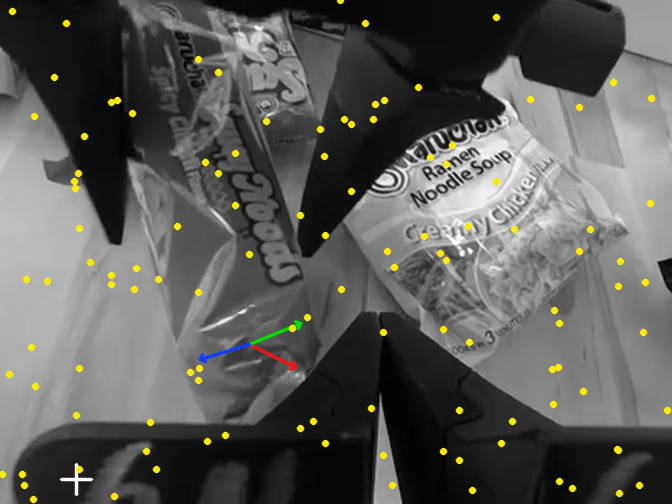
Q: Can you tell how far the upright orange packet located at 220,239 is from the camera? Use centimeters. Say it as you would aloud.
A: Ten centimetres.
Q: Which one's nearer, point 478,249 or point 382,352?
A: Point 382,352.
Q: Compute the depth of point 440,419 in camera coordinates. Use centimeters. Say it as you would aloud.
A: Six centimetres.
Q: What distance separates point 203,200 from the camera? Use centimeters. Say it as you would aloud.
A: Eleven centimetres.
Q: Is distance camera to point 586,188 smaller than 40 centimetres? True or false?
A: True.
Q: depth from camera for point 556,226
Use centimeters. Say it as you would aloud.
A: Twenty-two centimetres.
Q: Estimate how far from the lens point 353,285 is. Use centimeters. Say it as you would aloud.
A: Twenty-two centimetres.
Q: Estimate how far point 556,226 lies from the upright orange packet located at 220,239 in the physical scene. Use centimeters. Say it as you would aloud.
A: Eighteen centimetres.
